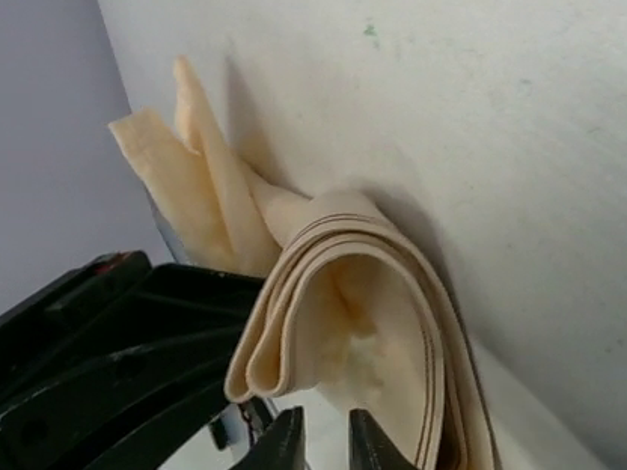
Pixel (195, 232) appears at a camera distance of 24 centimeters.
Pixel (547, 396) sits 13 centimeters from the camera.
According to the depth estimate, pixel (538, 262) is 12 centimeters from the camera.
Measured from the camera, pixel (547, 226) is 11 centimeters away.
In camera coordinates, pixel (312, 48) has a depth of 19 centimeters.
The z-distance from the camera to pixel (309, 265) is 16 centimeters.
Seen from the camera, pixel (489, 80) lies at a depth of 12 centimeters.
